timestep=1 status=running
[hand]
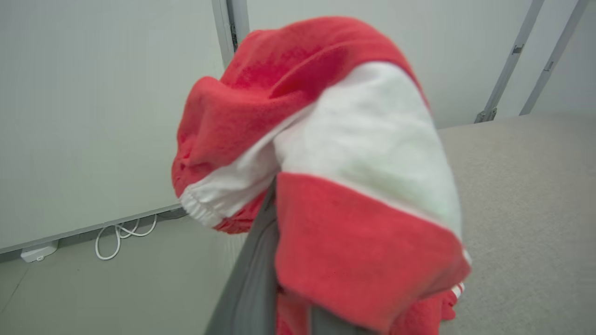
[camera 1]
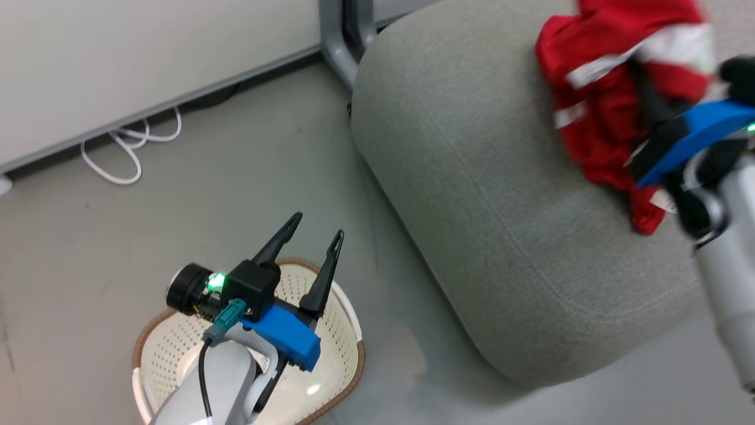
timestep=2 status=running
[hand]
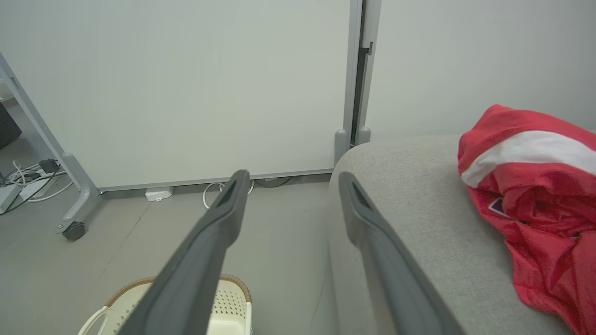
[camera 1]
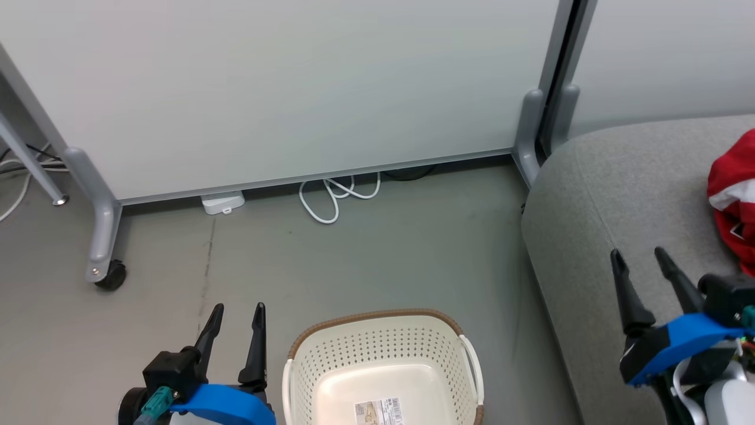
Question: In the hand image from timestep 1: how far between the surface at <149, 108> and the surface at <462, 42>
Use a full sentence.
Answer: The distance separating the surface at <149, 108> and the surface at <462, 42> is roughly 100.3 cm.

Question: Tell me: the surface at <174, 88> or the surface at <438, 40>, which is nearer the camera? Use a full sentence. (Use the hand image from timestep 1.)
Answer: Of the surface at <174, 88> and the surface at <438, 40>, the shallower in depth is the surface at <174, 88>.

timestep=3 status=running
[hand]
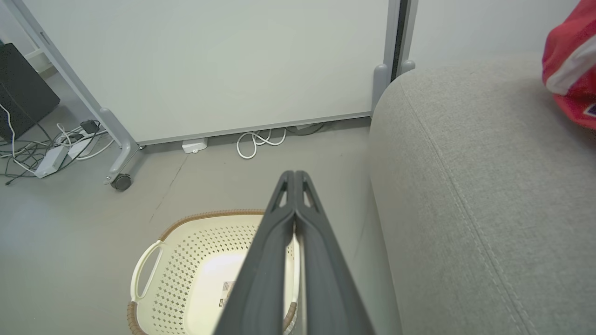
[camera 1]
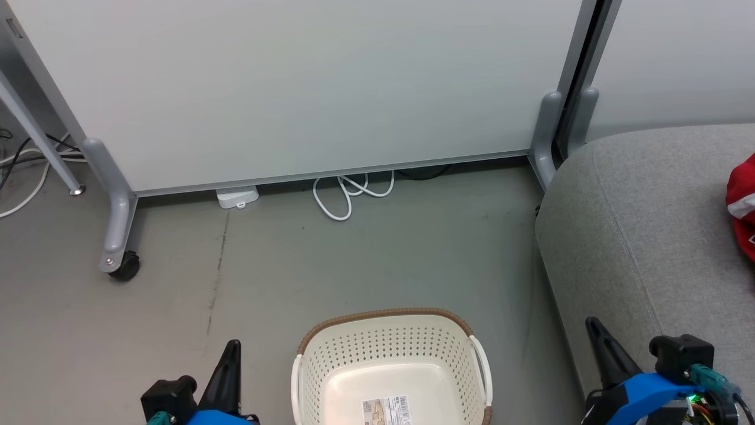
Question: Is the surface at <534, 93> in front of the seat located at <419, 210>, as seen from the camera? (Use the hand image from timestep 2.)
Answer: no

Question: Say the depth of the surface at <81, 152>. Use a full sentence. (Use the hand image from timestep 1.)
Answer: The range from the camera to the surface at <81, 152> is 58.0 cm.

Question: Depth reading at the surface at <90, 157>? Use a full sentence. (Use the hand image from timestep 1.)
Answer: The surface at <90, 157> has a depth from the camera of 59.4 cm.

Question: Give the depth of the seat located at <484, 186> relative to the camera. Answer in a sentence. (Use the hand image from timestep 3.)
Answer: The camera's distance to the seat located at <484, 186> comes out to 21.7 cm.

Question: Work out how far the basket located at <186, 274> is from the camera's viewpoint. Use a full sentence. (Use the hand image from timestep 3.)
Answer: The scene depth at the basket located at <186, 274> is 52.0 cm.

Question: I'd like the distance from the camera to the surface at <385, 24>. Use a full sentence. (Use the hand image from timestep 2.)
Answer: The surface at <385, 24> appears at a camera distance of 58.1 cm.

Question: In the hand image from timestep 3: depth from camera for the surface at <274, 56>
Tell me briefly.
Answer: The surface at <274, 56> sits 66.1 cm from the camera.

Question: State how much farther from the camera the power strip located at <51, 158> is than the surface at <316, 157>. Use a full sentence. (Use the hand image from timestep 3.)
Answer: The additional distance from the camera to the power strip located at <51, 158>, beyond the surface at <316, 157>, is 24.1 cm.

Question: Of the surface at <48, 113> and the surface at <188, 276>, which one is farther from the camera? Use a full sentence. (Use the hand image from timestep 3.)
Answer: In terms of distance to the camera, between the surface at <188, 276> and the surface at <48, 113> the larger belongs to the surface at <48, 113>.

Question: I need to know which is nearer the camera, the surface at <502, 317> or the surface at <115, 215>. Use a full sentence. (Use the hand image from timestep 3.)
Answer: When the surface at <502, 317> and the surface at <115, 215> are compared by distance to the camera, the closer is the surface at <502, 317>.

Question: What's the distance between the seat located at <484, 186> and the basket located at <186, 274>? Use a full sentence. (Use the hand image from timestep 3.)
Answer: Going straight from the seat located at <484, 186> to the basket located at <186, 274> covers 58.1 cm.

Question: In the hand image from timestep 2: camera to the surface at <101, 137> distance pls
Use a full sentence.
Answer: The distance between the lens and the surface at <101, 137> is 73.1 cm.

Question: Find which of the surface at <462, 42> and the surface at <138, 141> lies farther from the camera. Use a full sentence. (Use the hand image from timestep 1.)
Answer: From the camera's viewpoint, the farther of the surface at <462, 42> and the surface at <138, 141> is the surface at <462, 42>.

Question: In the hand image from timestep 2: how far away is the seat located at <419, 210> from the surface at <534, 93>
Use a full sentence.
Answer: Taking depth into account, the surface at <534, 93> and the seat located at <419, 210> are 77.9 cm apart.

